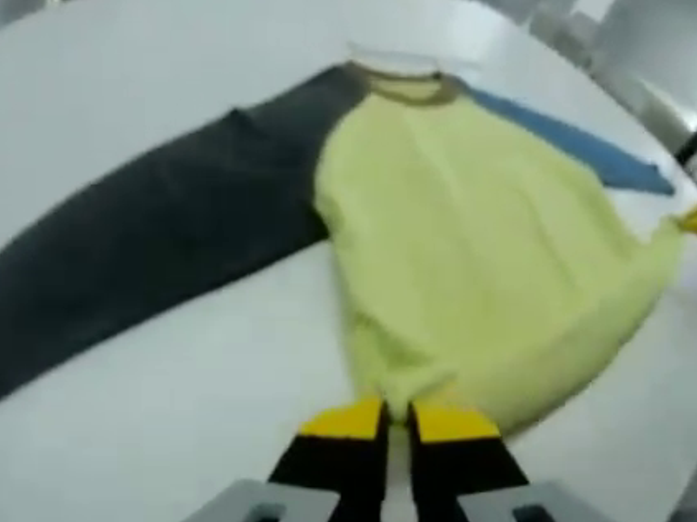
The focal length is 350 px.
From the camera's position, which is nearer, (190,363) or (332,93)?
(190,363)

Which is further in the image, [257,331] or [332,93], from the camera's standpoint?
[332,93]

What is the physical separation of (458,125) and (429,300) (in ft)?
0.695

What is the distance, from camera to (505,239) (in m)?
0.223

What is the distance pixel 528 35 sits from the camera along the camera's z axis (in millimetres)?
770

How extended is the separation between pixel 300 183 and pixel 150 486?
194 mm

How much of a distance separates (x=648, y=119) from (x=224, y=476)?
8.223 ft

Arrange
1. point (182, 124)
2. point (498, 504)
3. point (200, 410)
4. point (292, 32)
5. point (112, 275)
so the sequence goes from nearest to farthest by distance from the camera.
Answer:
1. point (498, 504)
2. point (200, 410)
3. point (112, 275)
4. point (182, 124)
5. point (292, 32)

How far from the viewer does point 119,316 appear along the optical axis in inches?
5.94

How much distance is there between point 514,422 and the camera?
0.144 meters

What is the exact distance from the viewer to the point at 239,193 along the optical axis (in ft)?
0.688

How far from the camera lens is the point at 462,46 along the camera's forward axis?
0.498 meters

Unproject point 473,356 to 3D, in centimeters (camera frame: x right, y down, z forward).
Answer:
(5.8, 4.5, 15.2)

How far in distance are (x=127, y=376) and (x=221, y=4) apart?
567 mm

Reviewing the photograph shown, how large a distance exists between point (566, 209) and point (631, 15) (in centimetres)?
505.5

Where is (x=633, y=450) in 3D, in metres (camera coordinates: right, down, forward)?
(0.187, 0.133, 0.152)

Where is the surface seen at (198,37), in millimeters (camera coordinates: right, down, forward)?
(-198, -274, 344)

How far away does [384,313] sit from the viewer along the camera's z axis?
0.546 ft

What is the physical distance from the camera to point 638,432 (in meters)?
0.160

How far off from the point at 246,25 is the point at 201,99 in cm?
21.1

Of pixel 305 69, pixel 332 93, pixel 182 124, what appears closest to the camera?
pixel 182 124

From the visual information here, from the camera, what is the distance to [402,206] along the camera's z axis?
0.718 ft

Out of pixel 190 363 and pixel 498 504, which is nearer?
pixel 498 504
